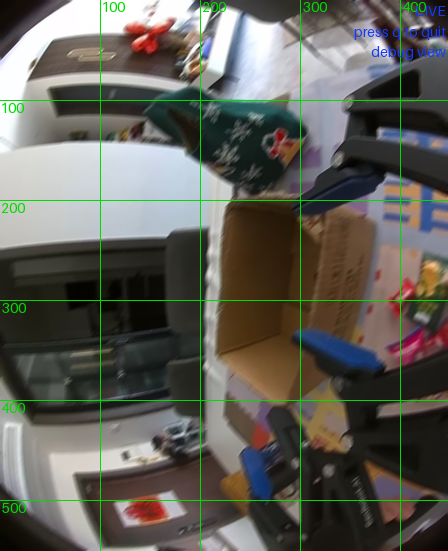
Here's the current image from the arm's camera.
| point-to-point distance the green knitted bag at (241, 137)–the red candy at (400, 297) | 0.31 meters |
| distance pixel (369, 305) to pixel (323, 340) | 0.22 meters |
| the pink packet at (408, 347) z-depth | 0.19 meters |
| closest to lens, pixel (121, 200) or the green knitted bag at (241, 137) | the green knitted bag at (241, 137) |
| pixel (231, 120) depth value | 0.25 meters |
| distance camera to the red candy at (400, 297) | 0.21 meters |
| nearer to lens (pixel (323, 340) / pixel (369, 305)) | pixel (323, 340) |
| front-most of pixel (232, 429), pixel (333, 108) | pixel (333, 108) |
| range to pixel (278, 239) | 0.33 meters |
